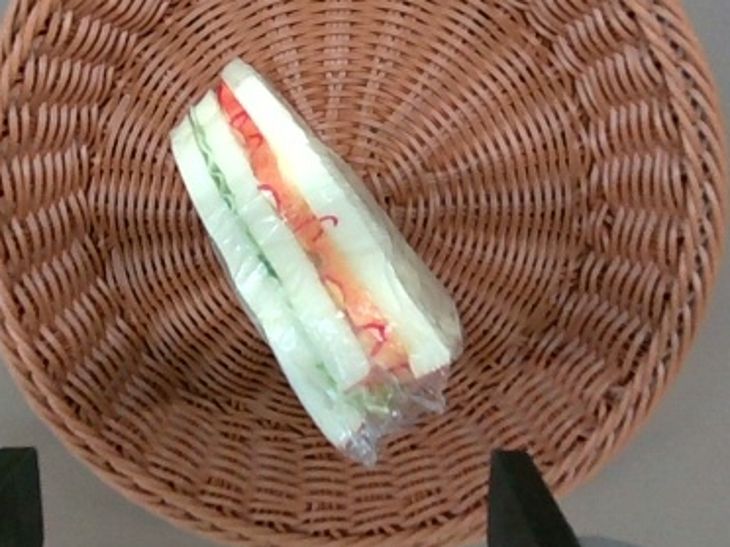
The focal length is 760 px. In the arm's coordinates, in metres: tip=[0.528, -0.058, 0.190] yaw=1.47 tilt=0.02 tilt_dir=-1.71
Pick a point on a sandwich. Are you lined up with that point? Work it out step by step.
Sandwich: pixel (312, 259)
Where the gripper would land: (291, 344)
Gap right in the picture ≈ 0.007 m
Gap up in the picture ≈ 0.024 m
Picture right, in the arm's axes = (cos(yaw), sin(yaw)) = (cos(1.47), sin(1.47)) = (0.101, 0.995)
Picture up, in the arm's axes = (-sin(yaw), cos(yaw)) = (-0.995, 0.101)
Move = gap right × picture right + gap up × picture up = 0.007 × (0.101, 0.995) + 0.024 × (-0.995, 0.101) = (-0.023, 0.009) m
New position = tip + move = (0.528, -0.058) + (-0.023, 0.009) = (0.505, -0.049) m
Distance to move = √((-0.023)² + 0.009²) = 0.025 m
Lined up (within 0.02 m)? 0.025 ≥ 0.02, so no
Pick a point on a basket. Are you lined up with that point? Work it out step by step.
Basket: pixel (560, 89)
Where the gripper would land: (291, 344)
Gap right in the picture ≈ 0.110 m
Gap up in the picture ≈ 0.078 m
Picture right, in the arm's axes = (cos(yaw), sin(yaw)) = (cos(1.47), sin(1.47)) = (0.101, 0.995)
Picture up, in the arm's axes = (-sin(yaw), cos(yaw)) = (-0.995, 0.101)
Move = gap right × picture right + gap up × picture up = 0.110 × (0.101, 0.995) + 0.078 × (-0.995, 0.101) = (-0.067, 0.117) m
New position = tip + move = (0.528, -0.058) + (-0.067, 0.117) = (0.461, 0.059) m
Distance to move = √((-0.067)² + 0.117²) = 0.135 m
Lined up (within 0.02 m)? 0.135 ≥ 0.02, so no
